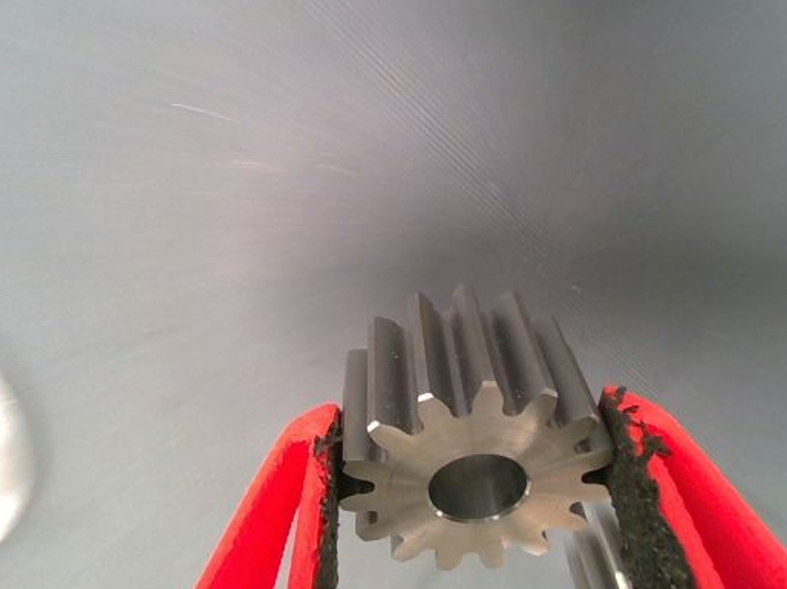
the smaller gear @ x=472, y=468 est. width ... 37 millimeters
